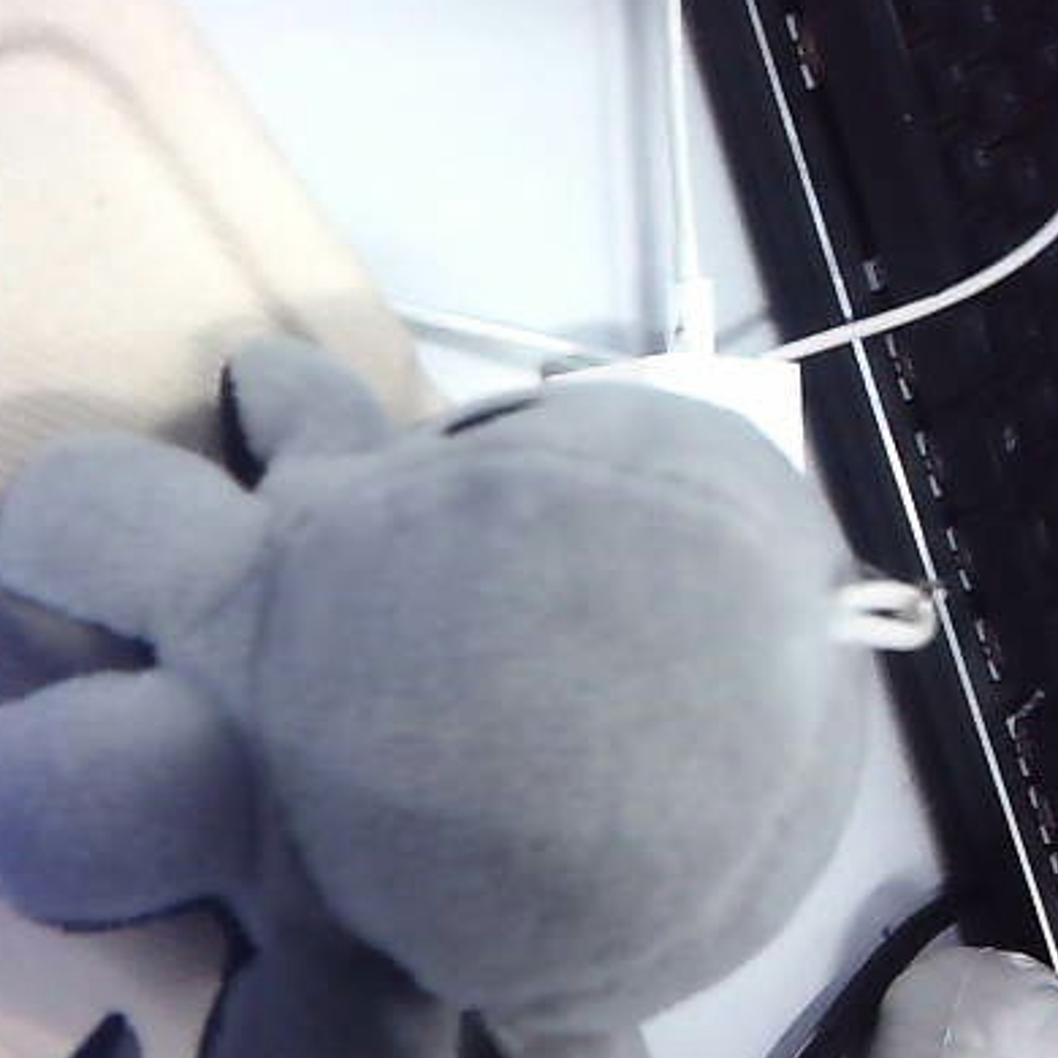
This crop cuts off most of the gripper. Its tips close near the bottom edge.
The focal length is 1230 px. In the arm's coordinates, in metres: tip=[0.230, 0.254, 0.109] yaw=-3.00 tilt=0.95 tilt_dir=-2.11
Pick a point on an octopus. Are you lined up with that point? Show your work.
Octopus: pixel (527, 712)
Going straight down, the gripper lands at: (273, 1017)
Offset right in the picture: about 0.006 m
Offset up in the picture: about 0.024 m
Picture right, in the arm's axes = (cos(yaw), sin(yaw)) = (cos(-3.00), sin(-3.00)) = (-0.990, -0.141)
Picture up, in the arm's axes = (-sin(yaw), cos(yaw)) = (0.141, -0.990)
Move = offset right * picture right + offset up * picture up = 0.006 * (-0.990, -0.141) + 0.024 * (0.141, -0.990) = (-0.003, -0.025) m
New position = tip + move = (0.230, 0.254) + (-0.003, -0.025) = (0.227, 0.229) m
Distance to move = sqrt((-0.003)^2 + (-0.025)^2) = 0.025 m
Lined up (within 0.02 m)? 0.025 >= 0.02, so no
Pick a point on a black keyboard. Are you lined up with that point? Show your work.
Black keyboard: pixel (1045, 305)
Going straight down, the gripper lands at: (273, 1017)
Offset right in the picture: about 0.232 m
Offset up in the picture: about 0.121 m
Picture right, in the arm's axes = (cos(yaw), sin(yaw)) = (cos(-3.00), sin(-3.00)) = (-0.990, -0.141)
Picture up, in the arm's axes = (-sin(yaw), cos(yaw)) = (0.141, -0.990)
Move = offset right * picture right + offset up * picture up = 0.232 * (-0.990, -0.141) + 0.121 * (0.141, -0.990) = (-0.213, -0.153) m
New position = tip + move = (0.230, 0.254) + (-0.213, -0.153) = (0.017, 0.101) m
Distance to move = sqrt((-0.213)^2 + (-0.153)^2) = 0.262 m
Lined up (within 0.02 m)? 0.262 >= 0.02, so no
